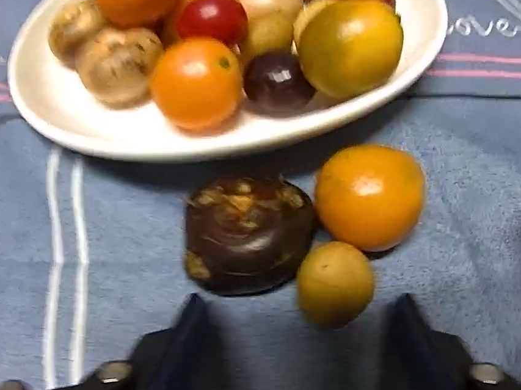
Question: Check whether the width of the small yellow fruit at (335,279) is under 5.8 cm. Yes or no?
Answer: Yes.

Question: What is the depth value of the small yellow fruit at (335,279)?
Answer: The small yellow fruit at (335,279) sits about 11.0 cm away.

